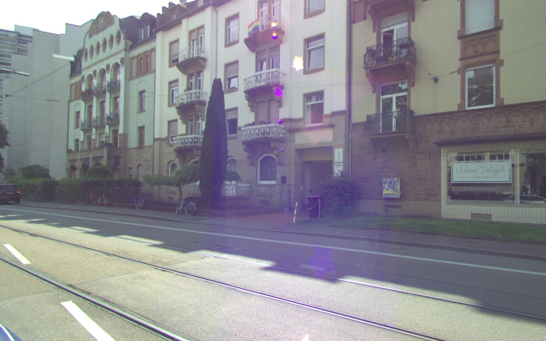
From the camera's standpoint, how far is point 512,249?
8783mm

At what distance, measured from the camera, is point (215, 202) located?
18.7 meters

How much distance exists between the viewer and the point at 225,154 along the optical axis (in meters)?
18.7

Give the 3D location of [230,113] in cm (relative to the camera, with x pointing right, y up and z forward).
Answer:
(-325, 425, 2593)

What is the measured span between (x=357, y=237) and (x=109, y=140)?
32939mm

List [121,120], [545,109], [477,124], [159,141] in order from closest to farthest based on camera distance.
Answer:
1. [545,109]
2. [477,124]
3. [159,141]
4. [121,120]

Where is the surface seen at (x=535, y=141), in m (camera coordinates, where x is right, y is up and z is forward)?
(11.03, 1.17, 13.87)

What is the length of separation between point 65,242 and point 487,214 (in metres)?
16.2

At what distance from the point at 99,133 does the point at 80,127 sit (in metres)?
6.33

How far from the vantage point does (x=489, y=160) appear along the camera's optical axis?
14821mm

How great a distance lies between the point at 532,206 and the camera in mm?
13788

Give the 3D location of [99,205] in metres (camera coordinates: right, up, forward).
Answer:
(-12.64, -2.48, 24.79)

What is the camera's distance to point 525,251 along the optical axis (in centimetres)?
862

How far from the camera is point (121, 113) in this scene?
34718 millimetres

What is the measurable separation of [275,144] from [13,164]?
63532mm

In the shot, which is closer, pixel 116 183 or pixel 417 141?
pixel 417 141

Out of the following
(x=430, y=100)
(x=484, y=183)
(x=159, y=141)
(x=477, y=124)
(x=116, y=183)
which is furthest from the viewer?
(x=159, y=141)

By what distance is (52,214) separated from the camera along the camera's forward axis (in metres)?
19.3

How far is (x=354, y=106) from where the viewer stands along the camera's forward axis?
1915 cm

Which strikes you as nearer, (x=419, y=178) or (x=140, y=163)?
(x=419, y=178)

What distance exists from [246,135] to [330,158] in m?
6.17

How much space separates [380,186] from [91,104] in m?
35.4

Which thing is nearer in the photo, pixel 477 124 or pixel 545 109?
pixel 545 109
